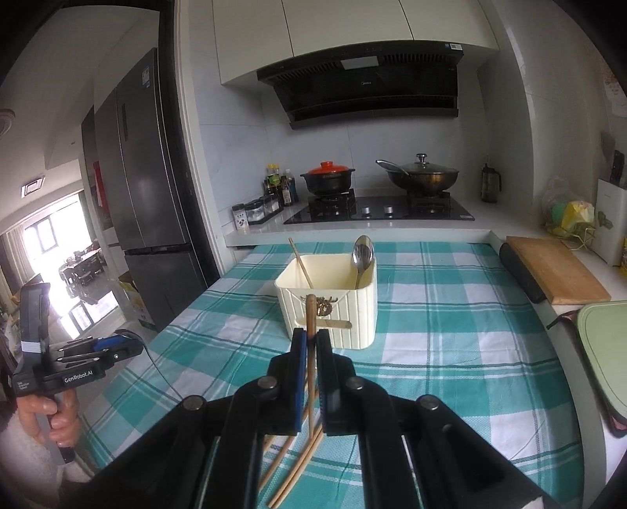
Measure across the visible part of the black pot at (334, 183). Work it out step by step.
Physical span ≈ 20.1 cm
Edges: (306, 185), (351, 180)
Apparent span = √((351 - 306)² + (185 - 180)²) = 45 px
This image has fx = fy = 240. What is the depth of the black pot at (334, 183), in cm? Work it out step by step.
Distance from the camera = focal length × physical span / apparent span = 240 × 20.1 / 45 = 107.2 cm
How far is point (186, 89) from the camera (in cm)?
66.0
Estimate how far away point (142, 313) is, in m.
1.74
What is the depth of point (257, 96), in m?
1.14
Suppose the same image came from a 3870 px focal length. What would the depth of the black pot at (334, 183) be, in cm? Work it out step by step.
Distance from the camera = focal length × physical span / apparent span = 3870 × 20.1 / 45 = 1728.6 cm
